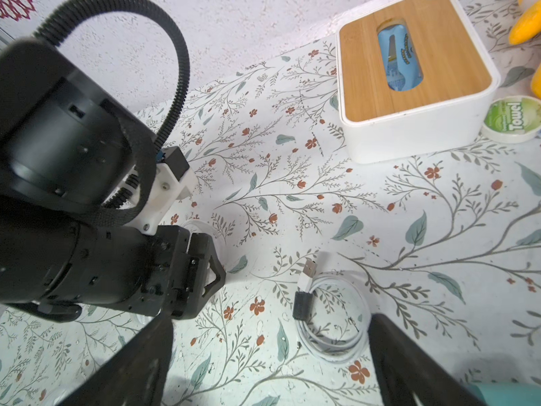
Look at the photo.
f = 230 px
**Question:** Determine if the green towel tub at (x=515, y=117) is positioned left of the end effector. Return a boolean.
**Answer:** False

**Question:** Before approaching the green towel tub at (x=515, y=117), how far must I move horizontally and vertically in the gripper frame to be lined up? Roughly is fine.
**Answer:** 22 centimeters to the right, 6 centimeters up

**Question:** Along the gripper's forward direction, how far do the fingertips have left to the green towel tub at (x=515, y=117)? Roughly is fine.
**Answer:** 16 centimeters

